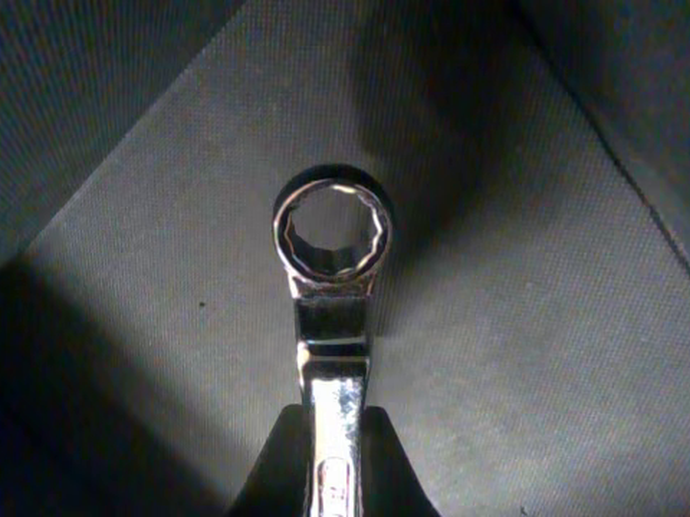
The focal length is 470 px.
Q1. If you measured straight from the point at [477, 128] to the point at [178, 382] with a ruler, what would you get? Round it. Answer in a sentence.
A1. Measured in 3D, the distance from the point at [477, 128] to the point at [178, 382] is 10 cm.

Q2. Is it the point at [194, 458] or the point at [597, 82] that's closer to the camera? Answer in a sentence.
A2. Between the point at [194, 458] and the point at [597, 82], the one closer to the camera is the point at [597, 82].

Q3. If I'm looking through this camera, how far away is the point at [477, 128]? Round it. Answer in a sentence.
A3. In camera coordinates, the point at [477, 128] has a depth of 9 cm.

